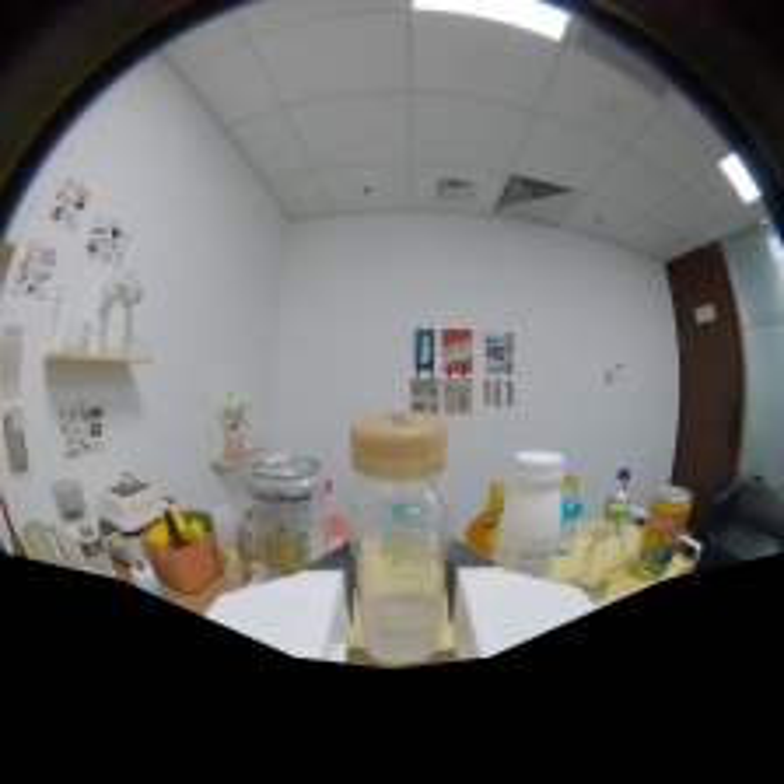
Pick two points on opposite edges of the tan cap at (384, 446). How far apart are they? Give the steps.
Real size ≈ 2.9 cm
Opposite edges: (351, 446), (446, 446)
Size in the image = 446 − 351 = 95 px
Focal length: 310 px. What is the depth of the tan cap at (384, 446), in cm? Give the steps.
Depth = focal length × real size ÷ size in the image = 310 × 2.9 ÷ 95 = 9.5 cm
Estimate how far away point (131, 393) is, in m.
0.74
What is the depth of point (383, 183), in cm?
163.5
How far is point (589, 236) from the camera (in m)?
1.93
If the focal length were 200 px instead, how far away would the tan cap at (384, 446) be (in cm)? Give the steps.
Depth = focal length × real size ÷ size in the image = 200 × 2.9 ÷ 95 = 6.1 cm
